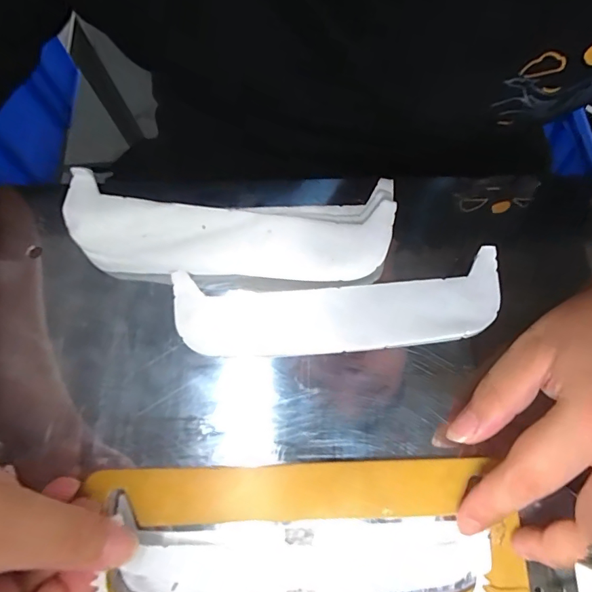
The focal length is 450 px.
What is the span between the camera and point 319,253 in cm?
26.8

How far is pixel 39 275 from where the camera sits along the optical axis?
302 mm

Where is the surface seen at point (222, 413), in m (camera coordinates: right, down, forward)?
(-0.041, 0.067, 0.257)

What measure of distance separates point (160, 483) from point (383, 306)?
16.0cm

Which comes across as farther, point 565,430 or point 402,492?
point 402,492

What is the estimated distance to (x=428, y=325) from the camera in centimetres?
26.1

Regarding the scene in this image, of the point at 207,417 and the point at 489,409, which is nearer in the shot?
the point at 489,409

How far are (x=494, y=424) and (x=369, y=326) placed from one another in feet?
0.290

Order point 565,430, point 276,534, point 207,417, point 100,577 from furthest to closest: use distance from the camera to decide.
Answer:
point 207,417 > point 276,534 > point 100,577 > point 565,430

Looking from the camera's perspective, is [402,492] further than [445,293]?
No

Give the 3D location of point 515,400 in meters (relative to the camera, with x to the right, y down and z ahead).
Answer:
(0.109, 0.052, 0.211)

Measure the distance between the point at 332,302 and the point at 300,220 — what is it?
54mm

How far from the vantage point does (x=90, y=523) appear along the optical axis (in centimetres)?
20.0

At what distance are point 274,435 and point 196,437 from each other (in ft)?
0.141

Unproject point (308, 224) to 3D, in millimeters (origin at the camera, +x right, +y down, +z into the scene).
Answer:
(9, -43, 274)

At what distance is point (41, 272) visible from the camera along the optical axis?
30.2cm

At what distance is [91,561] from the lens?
0.653ft

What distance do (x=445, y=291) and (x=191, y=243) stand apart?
0.514 feet

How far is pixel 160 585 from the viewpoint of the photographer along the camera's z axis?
238mm

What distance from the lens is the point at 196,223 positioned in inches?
11.10

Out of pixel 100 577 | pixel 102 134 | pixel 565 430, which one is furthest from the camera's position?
pixel 102 134

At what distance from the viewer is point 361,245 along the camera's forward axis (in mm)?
270

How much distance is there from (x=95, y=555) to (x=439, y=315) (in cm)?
21.0
